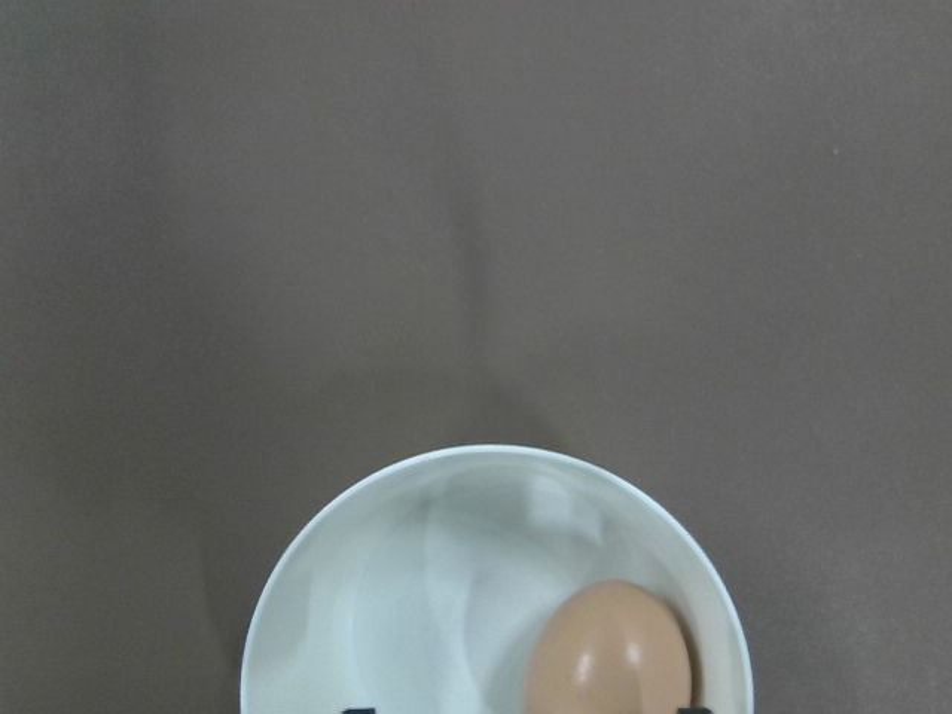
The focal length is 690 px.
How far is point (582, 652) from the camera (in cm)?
17.7
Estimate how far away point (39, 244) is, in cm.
21.3
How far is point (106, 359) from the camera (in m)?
0.212
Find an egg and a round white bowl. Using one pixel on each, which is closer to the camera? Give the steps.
Egg: pixel (610, 655), depth ≈ 17.5 cm
Round white bowl: pixel (408, 603), depth ≈ 20.4 cm
Compare the depths: 17.5 < 20.4
Closer: egg
